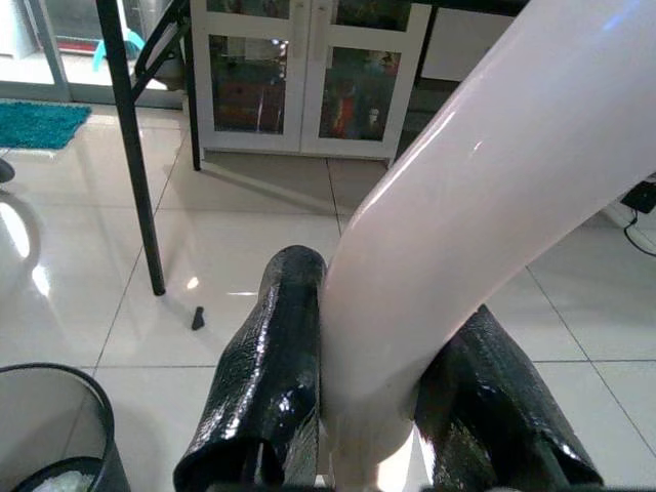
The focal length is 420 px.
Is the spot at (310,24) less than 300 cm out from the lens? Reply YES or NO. YES
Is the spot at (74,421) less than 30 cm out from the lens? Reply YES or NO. NO
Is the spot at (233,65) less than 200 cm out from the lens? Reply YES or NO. YES
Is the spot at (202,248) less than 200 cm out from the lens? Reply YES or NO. YES
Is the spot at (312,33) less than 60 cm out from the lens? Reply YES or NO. NO
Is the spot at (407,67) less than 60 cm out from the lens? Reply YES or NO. NO
